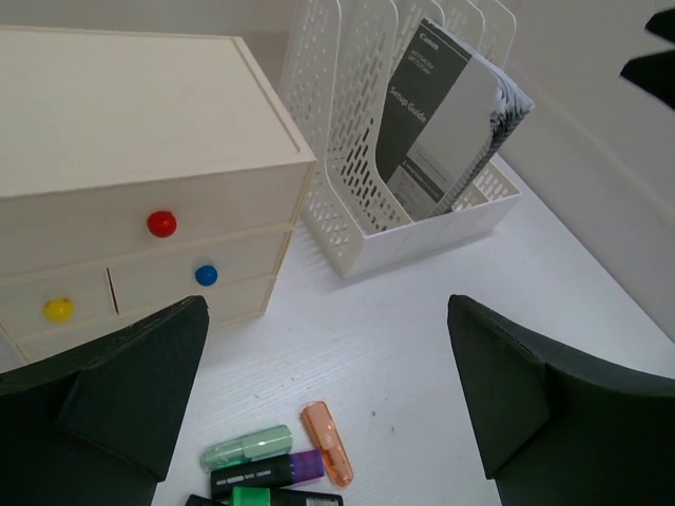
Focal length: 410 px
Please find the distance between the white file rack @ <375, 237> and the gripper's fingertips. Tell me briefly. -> About 0.361 m.
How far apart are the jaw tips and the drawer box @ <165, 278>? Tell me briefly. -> Approximately 0.241 m.
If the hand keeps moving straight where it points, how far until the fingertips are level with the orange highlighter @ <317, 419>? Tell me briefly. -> Close to 0.058 m.
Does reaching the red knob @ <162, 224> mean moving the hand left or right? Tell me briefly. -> Left, judging by the image.
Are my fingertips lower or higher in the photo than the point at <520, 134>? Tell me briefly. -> In the photo, the fingertips appear lower than the point at <520, 134>.
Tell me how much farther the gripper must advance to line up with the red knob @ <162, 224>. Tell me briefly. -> 0.113 m.
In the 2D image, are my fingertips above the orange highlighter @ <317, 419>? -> Yes.
